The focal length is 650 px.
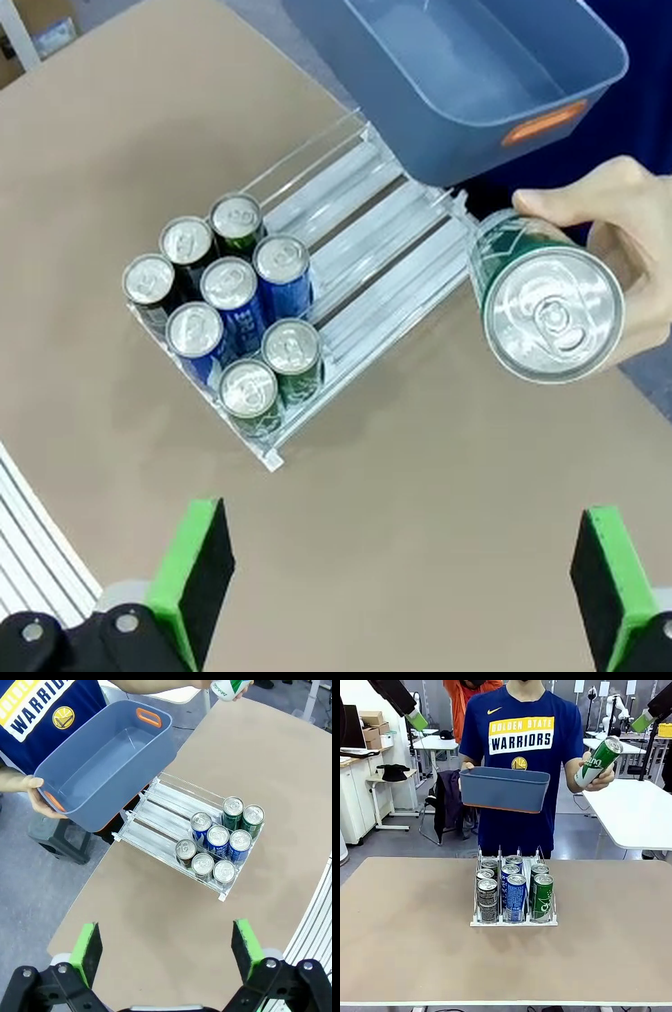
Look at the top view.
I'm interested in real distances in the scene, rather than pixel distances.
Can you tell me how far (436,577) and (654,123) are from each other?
0.539m

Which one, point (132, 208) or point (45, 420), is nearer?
point (45, 420)

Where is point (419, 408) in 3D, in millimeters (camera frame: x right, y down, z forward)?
(89, 78, 691)

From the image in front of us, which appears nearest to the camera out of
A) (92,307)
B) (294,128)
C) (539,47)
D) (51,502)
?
(539,47)

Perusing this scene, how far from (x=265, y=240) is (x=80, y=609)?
1.725ft

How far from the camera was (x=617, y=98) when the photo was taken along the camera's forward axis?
2.065 feet

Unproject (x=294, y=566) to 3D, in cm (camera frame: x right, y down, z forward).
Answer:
(-4.5, 23.5, 63.4)

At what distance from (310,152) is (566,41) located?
0.385 m

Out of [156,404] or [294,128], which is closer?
[156,404]

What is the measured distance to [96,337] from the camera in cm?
71.4

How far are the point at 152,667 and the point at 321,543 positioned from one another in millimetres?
575

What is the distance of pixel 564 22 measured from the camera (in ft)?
1.562

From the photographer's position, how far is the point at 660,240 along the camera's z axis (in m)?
0.331

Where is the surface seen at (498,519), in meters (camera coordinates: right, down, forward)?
(0.169, 0.195, 0.650)

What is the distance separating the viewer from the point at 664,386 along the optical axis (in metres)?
1.658

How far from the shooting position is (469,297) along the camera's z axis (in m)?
0.734

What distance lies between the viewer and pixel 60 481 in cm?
65.9

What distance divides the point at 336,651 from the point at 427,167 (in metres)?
0.472

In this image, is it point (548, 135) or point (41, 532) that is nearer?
point (548, 135)

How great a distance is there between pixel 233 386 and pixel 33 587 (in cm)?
46.0

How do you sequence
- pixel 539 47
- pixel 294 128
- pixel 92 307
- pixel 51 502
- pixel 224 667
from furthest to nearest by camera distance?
pixel 294 128, pixel 92 307, pixel 51 502, pixel 224 667, pixel 539 47

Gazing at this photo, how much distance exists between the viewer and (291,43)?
1954mm

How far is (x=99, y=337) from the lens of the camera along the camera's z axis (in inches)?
28.10
